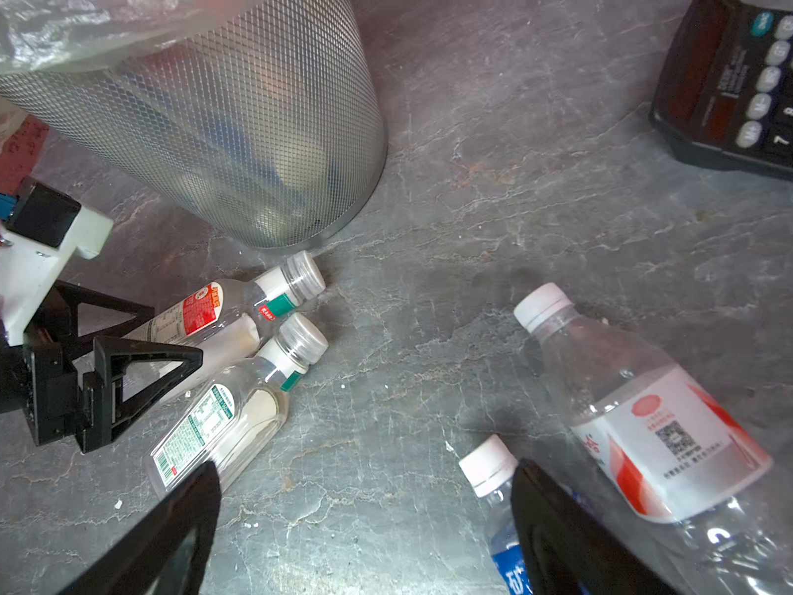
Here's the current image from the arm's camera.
Operator: vertical distance from gripper axis to the blue-labelled bottle at (x=503, y=557) (tool frame), in millimeters?
Robot: down by 105 mm
Operator: Determine whether the blue-labelled bottle at (x=503, y=557) is positioned to the right of the gripper in the frame. (Y/N)
Robot: Y
Operator: gripper pushed 43 mm where it points... still short of the blue-labelled bottle at (x=503, y=557)? (Y/N)
Robot: N
